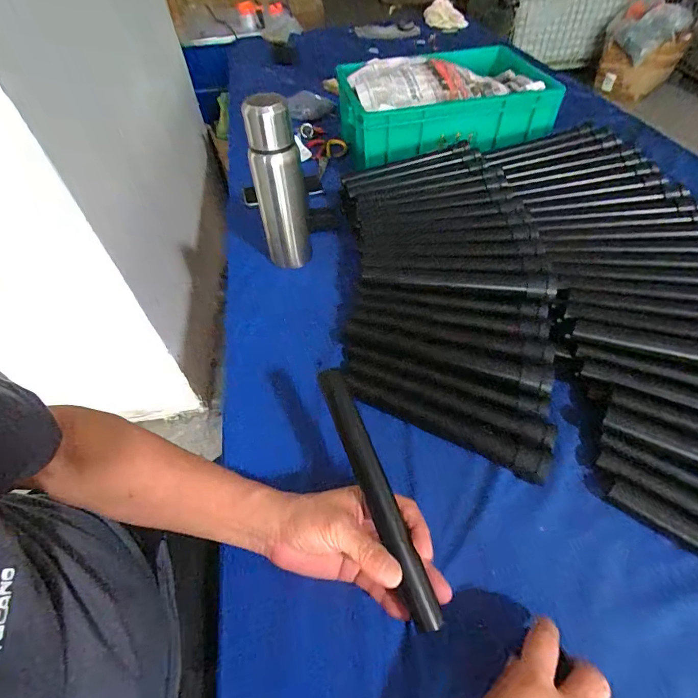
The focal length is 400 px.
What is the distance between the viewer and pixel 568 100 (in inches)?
37.10

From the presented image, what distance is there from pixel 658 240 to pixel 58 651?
769mm

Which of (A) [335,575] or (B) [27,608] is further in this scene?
(A) [335,575]

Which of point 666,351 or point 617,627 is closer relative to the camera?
point 617,627

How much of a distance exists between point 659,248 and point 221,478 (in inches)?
24.49

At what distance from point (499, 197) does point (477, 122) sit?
0.233 metres

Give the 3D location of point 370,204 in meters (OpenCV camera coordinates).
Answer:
(0.036, -0.249, 0.685)

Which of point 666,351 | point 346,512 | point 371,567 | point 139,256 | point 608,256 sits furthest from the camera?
point 139,256

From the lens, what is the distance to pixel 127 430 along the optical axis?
38.1 cm

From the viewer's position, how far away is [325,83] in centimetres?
115.6

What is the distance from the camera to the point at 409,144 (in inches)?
30.48

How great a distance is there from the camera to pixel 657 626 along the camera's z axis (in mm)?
332

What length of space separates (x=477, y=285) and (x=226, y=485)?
0.379 m

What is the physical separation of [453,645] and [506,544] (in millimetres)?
99

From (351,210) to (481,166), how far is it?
237 mm

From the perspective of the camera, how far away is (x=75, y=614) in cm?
28.7

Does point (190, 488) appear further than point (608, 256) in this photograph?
No

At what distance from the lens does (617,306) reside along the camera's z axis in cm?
48.7

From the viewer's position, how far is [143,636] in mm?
333

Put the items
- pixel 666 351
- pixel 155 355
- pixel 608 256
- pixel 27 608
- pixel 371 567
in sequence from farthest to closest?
1. pixel 155 355
2. pixel 608 256
3. pixel 666 351
4. pixel 371 567
5. pixel 27 608

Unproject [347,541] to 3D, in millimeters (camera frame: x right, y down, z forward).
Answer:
(-1, 152, 315)

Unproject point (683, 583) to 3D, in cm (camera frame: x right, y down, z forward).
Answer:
(29.3, 20.5, 34.9)

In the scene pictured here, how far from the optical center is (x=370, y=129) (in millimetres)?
737
